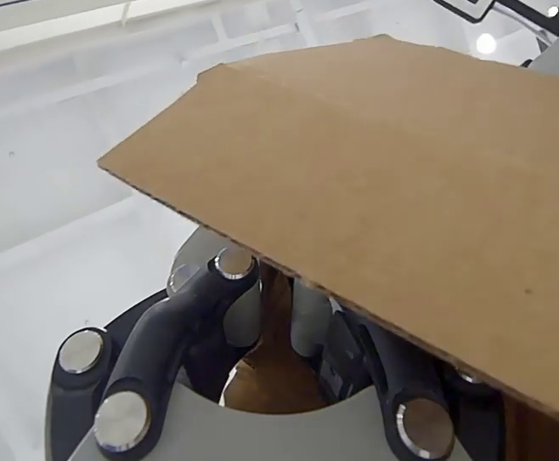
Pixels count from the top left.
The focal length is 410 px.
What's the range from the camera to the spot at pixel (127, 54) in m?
3.25 m
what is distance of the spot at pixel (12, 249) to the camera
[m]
3.28 m
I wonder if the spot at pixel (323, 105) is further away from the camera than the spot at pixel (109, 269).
no
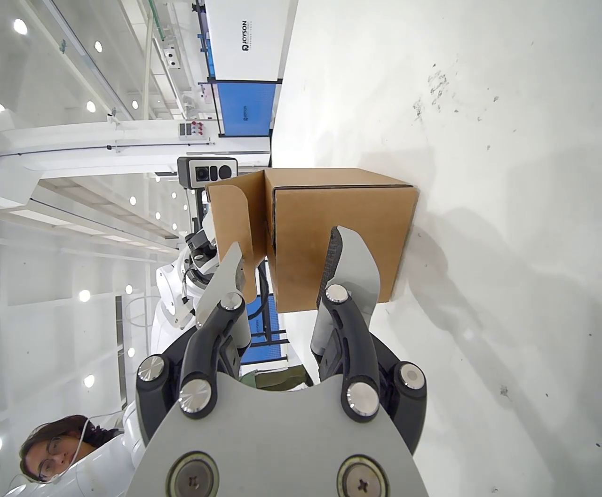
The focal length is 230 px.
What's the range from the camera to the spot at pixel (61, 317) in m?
3.32 m
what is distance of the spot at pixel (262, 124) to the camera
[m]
3.47 m
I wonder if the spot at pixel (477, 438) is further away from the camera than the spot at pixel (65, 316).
no
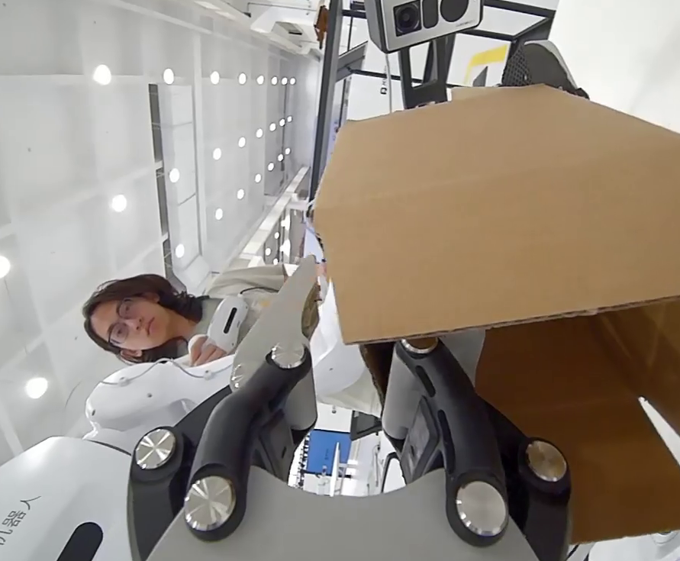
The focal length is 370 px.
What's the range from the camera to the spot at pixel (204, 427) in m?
0.08 m
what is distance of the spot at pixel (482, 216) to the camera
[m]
0.09 m
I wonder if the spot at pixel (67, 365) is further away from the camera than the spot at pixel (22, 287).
yes
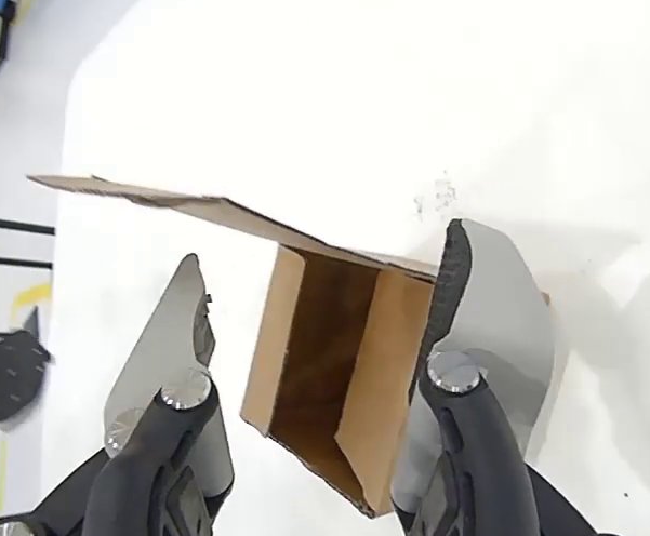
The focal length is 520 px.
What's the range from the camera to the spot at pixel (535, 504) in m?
0.08 m
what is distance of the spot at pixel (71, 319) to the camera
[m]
0.61 m
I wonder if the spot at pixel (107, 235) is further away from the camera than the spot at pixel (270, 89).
yes
